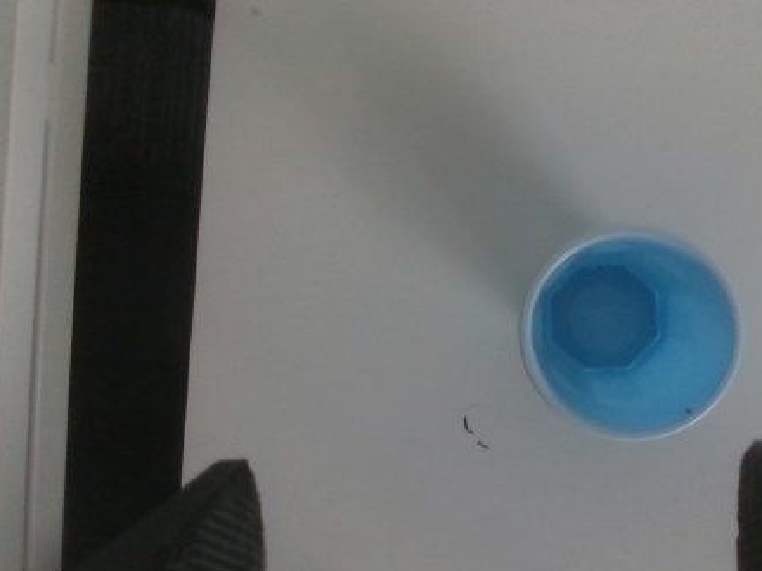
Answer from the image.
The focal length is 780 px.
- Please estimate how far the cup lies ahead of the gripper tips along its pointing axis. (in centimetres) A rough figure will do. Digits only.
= 21
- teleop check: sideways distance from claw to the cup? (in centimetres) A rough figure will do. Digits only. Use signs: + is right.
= +6
